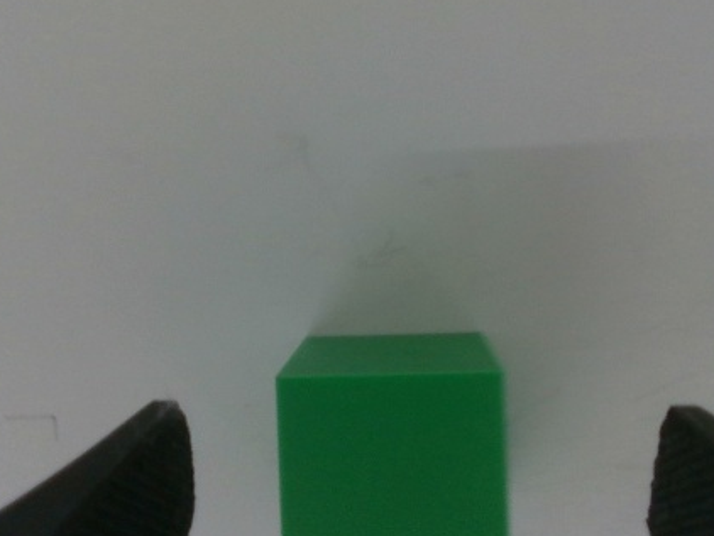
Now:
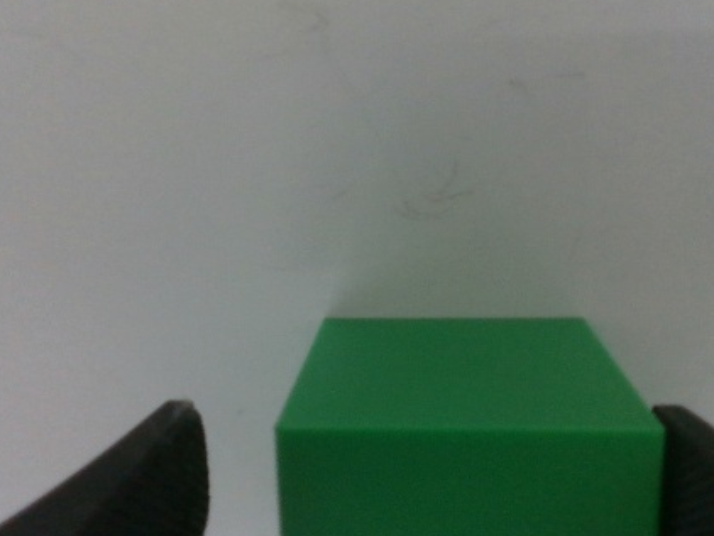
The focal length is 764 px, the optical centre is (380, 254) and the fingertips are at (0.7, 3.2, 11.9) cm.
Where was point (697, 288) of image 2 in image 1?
[556, 308]
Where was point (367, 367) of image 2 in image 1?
[334, 356]
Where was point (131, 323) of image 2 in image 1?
[171, 343]
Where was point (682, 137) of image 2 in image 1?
[536, 212]
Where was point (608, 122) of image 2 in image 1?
[488, 204]
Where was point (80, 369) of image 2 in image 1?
[134, 377]
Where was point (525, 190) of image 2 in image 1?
[437, 247]
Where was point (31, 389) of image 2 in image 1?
[98, 393]
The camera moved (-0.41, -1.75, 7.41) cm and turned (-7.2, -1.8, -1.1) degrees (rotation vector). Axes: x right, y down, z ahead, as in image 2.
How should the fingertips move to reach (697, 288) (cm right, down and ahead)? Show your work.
Match in image 1: (556, 308)
Lens distortion: small
Without the rotation = (556, 308) rotated by (7.2, 1.8, 1.1) degrees = (581, 216)
Disparity in x = 581 - 697 = -116 px
Pixels from centre = 581 - 380 = 201 px
Depth = (focal length · move right - pixels from centre · move ahead) / disparity = (764 · (-0.41) - 201 · 7.41) / (-116) = (-313.24 - 1489.41) / (-116) = -1802.65 / (-116) = 15.5 cm
Right of the camera = (x - centre x) · depth / focal length = (697 - 380) · 15.5 / 764 = 6.4 cm
Down from the camera = (y - centre y) · depth / focal length = (288 - 254) · 15.5 / 764 = 0.7 cm
From the fingertips = (right, down, depth) - fingertips = (6.4, 0.7, 15.5) - (0.7, 3.2, 11.9) = (5.7, -2.5, 3.6) cm
Would closing now pinch that exact spot? no
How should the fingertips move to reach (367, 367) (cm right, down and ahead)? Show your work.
Match in image 1: (334, 356)
Lens distortion: small
Without the rotation = (334, 356) rotated by (7.2, 1.8, 1.1) degrees = (357, 259)
Disparity in y = 259 - 367 = -108 px
Pixels from centre = 259 - 254 = 5 px
Depth = (focal length · move down - pixels from centre · move ahead) / disparity = (764 · (-1.75) - 5 · 7.41) / (-108) = (-1337 - 37.05) / (-108) = -1374.05 / (-108) = 12.7 cm
Right of the camera = (x - centre x) · depth / focal length = (367 - 380) · 12.7 / 764 = -0.2 cm
Down from the camera = (y - centre y) · depth / focal length = (367 - 254) · 12.7 / 764 = 1.9 cm
From the fingertips = (right, down, depth) - fingertips = (-0.2, 1.9, 12.7) - (0.7, 3.2, 11.9) = (-0.9, -1.3, 0.8) cm
Would closing now pinch that exact spot? maybe
